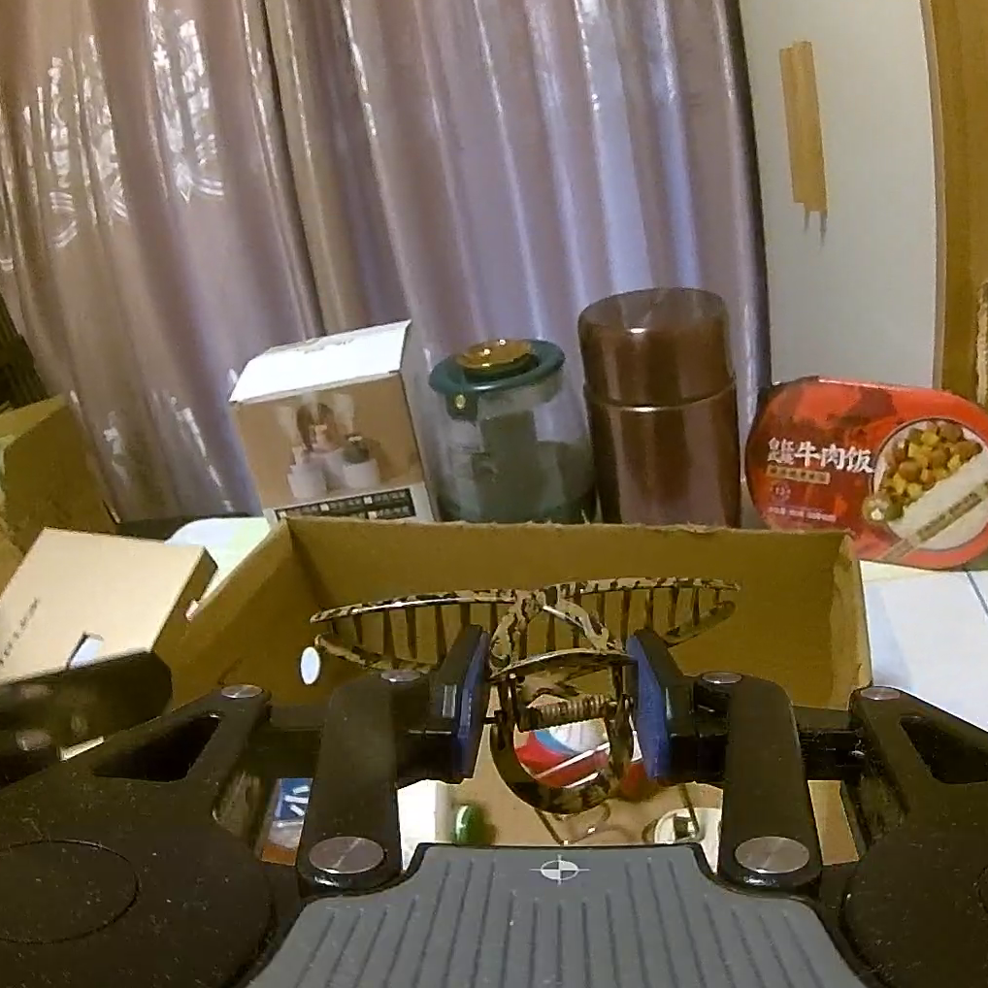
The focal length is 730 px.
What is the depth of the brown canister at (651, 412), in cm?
52.1
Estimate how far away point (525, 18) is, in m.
1.146
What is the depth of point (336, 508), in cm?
52.6
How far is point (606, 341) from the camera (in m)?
0.491
